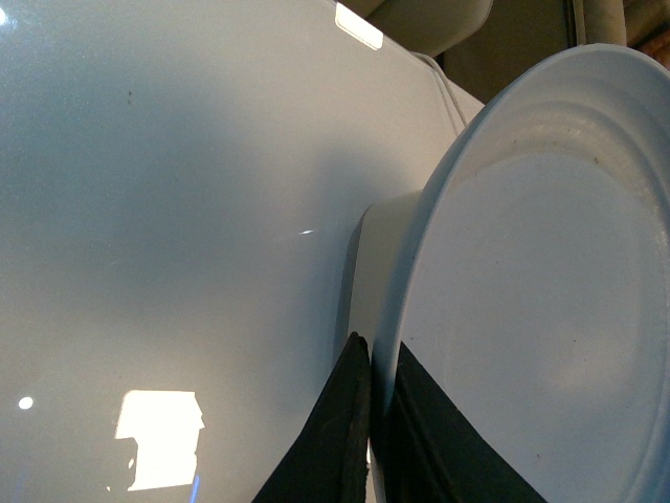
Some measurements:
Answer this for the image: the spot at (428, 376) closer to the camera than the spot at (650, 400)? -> yes
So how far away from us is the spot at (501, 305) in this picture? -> Approximately 13.4 cm.
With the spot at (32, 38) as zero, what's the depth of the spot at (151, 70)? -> About 5.2 cm further away.
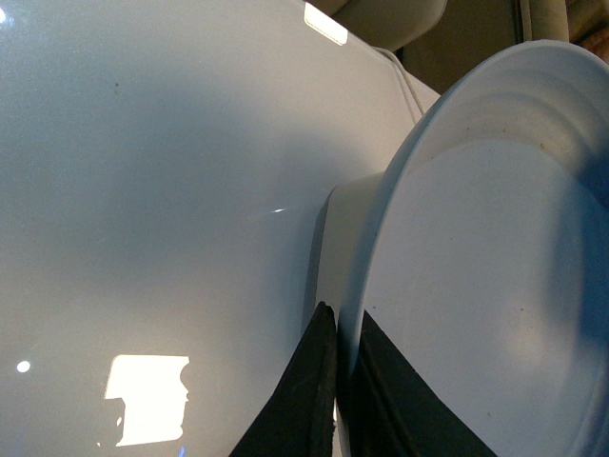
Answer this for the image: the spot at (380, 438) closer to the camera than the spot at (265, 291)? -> yes
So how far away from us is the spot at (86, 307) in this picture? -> Approximately 31.4 cm.
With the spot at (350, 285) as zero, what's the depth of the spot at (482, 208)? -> About 5.5 cm further away.
